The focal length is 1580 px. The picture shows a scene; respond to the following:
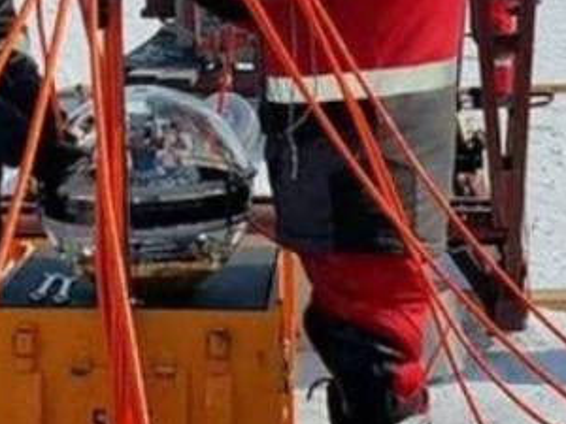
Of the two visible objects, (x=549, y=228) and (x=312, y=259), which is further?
(x=549, y=228)

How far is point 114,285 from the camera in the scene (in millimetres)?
2724

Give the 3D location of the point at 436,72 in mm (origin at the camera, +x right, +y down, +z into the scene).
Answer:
(319, -292, 3348)

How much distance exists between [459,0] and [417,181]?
1.28ft

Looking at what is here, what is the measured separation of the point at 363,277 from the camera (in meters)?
3.32

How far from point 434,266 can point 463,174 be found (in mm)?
3904

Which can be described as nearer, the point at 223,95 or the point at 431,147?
the point at 431,147

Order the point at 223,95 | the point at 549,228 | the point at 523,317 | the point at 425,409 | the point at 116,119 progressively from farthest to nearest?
the point at 549,228, the point at 523,317, the point at 223,95, the point at 425,409, the point at 116,119

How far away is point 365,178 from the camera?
3.06 metres

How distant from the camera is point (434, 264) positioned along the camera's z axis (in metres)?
3.36

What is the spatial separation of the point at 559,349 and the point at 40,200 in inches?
117

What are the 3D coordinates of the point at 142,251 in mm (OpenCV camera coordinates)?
(-292, 83, 3302)

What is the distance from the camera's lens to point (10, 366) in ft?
10.5

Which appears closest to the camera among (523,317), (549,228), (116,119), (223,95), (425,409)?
(116,119)

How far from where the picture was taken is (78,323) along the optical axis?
318cm

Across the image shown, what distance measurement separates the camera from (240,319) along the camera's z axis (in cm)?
318

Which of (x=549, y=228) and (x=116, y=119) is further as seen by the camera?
(x=549, y=228)

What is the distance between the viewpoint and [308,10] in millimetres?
2918

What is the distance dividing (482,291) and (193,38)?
194 inches

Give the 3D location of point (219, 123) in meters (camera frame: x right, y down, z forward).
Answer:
(-0.14, -0.20, 3.63)

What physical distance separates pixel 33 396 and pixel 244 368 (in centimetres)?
43

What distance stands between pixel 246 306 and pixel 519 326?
3154 millimetres

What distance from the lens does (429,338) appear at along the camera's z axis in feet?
18.9
